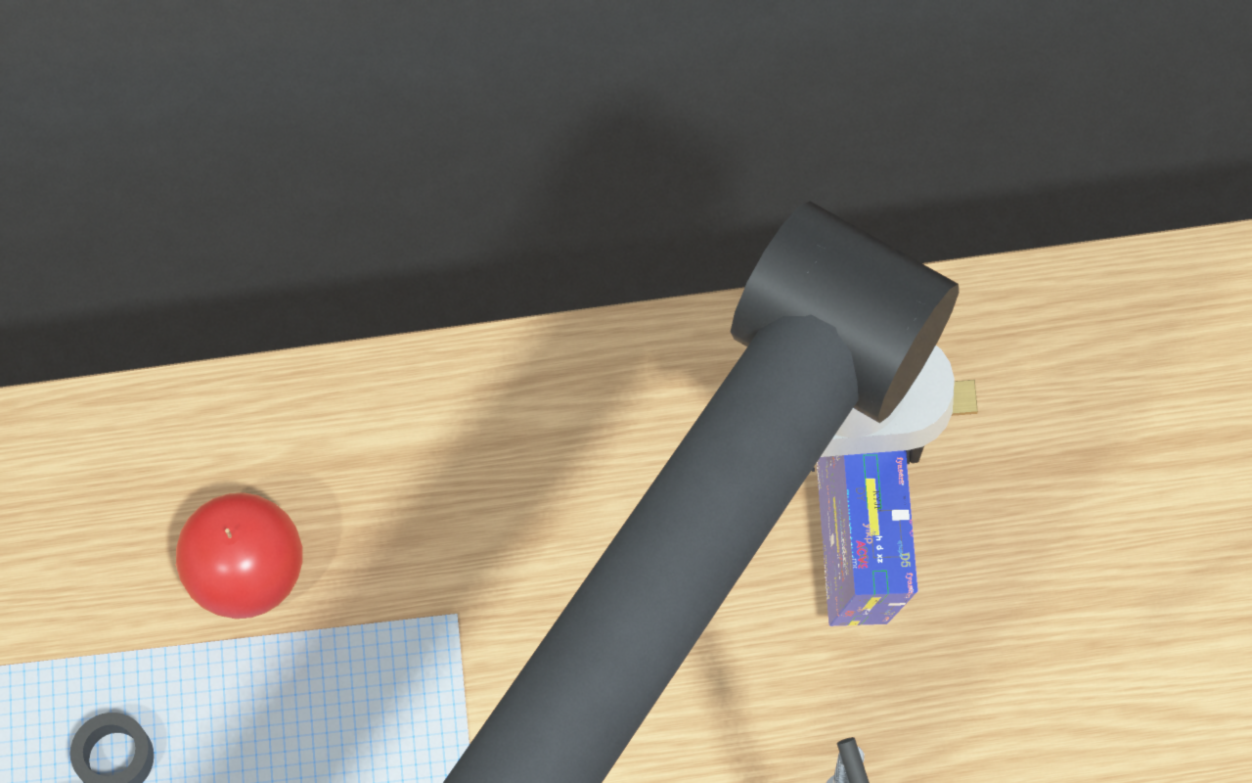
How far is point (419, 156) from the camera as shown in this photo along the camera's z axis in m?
1.917

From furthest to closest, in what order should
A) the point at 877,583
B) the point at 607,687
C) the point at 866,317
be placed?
the point at 877,583, the point at 866,317, the point at 607,687

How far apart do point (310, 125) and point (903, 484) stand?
0.586 metres

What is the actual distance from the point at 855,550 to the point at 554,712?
0.404 meters

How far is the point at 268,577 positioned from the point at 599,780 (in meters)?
0.487

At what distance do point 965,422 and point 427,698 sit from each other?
38.8cm

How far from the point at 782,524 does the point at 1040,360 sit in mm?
204

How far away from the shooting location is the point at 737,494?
3.816 feet

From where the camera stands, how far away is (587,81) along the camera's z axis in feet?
6.069

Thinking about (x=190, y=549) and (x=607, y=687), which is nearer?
(x=607, y=687)

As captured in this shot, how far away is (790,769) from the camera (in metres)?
1.568

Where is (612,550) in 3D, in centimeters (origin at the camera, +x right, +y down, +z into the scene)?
(-0.6, 7.2, 115.9)

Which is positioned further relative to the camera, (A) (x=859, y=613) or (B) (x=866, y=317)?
(A) (x=859, y=613)

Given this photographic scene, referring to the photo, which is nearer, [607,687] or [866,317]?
[607,687]

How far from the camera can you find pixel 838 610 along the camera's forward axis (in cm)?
152.5

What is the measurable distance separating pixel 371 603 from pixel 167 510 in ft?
0.484

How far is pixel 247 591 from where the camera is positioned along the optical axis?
1.559 m

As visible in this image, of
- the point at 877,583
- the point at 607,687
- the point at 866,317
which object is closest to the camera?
the point at 607,687

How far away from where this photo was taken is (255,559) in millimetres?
1556

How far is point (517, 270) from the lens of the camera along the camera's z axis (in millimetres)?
2119

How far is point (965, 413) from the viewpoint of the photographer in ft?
4.570

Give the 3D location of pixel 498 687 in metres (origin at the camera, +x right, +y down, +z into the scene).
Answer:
(-0.079, 0.184, 1.592)

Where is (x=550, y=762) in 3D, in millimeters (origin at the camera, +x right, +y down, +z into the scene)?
(-33, 160, 1104)
